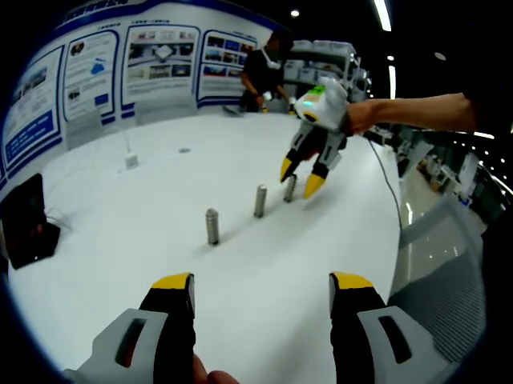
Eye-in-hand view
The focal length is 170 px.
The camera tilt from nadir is 56°.
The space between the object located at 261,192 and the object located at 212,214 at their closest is 7.9cm.
